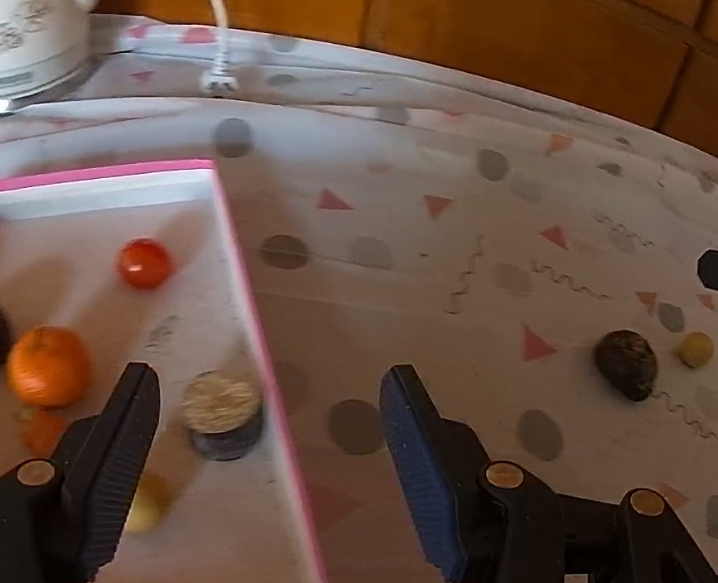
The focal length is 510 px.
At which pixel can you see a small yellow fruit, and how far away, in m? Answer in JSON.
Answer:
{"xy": [694, 349], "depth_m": 0.319}

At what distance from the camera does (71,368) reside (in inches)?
7.66

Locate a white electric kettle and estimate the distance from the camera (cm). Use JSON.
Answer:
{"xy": [16, 20], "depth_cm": 31.2}

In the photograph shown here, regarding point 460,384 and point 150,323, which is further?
point 460,384

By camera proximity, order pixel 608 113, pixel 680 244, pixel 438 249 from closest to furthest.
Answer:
pixel 438 249 → pixel 680 244 → pixel 608 113

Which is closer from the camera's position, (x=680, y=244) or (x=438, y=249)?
(x=438, y=249)

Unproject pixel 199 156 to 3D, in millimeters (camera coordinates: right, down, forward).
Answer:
(-117, -100, 355)

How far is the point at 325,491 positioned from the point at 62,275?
0.618 ft

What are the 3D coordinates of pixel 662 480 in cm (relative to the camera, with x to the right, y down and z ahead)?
(18.9, 11.7, 25.5)

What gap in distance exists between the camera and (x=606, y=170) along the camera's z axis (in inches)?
17.68

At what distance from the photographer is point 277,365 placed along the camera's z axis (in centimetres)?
25.7

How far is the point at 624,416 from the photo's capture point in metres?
0.284

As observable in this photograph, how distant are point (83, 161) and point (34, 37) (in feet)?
0.475

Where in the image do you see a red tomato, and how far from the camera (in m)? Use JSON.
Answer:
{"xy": [144, 262], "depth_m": 0.253}

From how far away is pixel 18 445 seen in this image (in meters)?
0.188

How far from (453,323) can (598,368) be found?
106 mm

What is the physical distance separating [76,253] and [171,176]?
0.079m

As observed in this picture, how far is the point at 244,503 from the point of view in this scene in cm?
20.2

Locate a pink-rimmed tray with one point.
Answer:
(252, 293)

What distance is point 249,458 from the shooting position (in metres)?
0.216

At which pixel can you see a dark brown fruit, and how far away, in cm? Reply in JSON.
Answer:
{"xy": [626, 363], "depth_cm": 28.7}

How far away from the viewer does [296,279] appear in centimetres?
29.8
